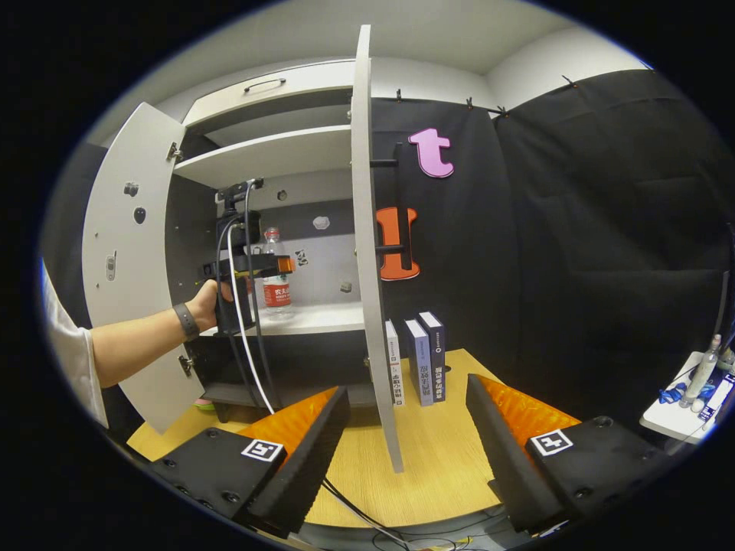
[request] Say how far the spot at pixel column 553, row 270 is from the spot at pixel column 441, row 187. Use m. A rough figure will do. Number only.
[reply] 0.60
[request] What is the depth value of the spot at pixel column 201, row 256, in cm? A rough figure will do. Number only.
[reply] 63
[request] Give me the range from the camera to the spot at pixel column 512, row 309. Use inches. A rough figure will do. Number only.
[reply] 38
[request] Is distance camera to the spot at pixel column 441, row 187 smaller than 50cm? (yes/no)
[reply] No
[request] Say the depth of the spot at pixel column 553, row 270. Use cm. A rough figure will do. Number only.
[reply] 78
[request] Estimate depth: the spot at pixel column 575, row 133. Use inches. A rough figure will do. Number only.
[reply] 21
